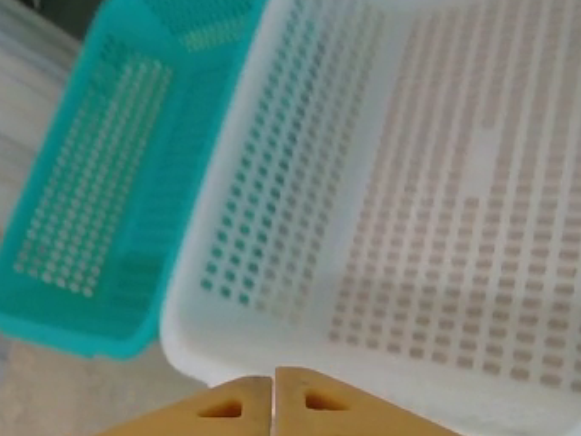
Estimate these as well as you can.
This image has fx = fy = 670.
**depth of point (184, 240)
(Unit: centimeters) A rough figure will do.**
Looks like 42 cm.

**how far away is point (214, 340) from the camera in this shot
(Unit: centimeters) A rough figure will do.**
Somewhere near 40 cm.

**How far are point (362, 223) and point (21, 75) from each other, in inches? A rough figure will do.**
Somewhere around 21 in.

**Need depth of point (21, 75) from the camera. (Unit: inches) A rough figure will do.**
Looks like 32 in.

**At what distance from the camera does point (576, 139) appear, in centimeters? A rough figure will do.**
Roughly 39 cm from the viewpoint.

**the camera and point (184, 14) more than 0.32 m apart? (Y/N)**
Y

